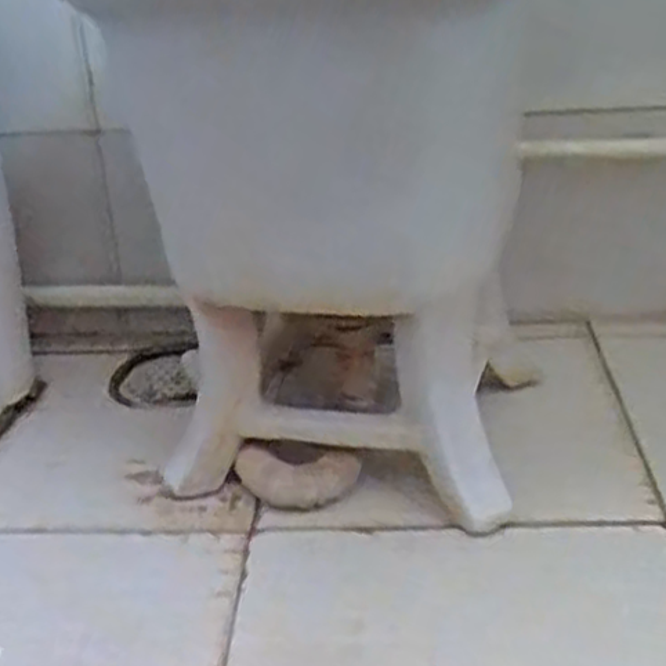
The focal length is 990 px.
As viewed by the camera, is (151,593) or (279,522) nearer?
(151,593)

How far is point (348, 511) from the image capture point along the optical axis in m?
0.797

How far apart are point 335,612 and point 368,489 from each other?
0.123 m

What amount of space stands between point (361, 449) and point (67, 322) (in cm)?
44.5

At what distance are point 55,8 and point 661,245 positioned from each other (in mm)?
658

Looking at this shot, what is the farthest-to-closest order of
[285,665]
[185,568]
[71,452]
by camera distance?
[71,452] > [185,568] > [285,665]

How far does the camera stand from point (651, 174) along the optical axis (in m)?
0.972

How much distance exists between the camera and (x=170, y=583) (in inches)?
28.47

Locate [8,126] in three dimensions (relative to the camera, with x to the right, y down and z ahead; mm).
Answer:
(-359, -229, 1091)

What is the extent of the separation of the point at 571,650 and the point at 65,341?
660 millimetres

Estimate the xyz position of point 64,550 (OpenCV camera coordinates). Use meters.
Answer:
(-0.210, 0.170, 0.763)

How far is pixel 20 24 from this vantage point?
1.047m

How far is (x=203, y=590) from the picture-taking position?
2.353ft

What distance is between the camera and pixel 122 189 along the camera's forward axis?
1.053m

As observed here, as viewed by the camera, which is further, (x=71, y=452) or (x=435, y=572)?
(x=71, y=452)

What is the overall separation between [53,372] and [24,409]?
7.0 cm

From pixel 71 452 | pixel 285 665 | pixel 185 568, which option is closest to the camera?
pixel 285 665

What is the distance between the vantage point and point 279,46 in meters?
0.642

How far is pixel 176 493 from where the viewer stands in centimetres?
83.0

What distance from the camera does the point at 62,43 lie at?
102.0cm

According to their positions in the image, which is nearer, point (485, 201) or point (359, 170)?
point (359, 170)

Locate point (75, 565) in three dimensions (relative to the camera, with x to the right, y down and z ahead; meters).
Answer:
(-0.196, 0.177, 0.745)

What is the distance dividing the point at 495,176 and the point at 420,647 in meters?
0.439
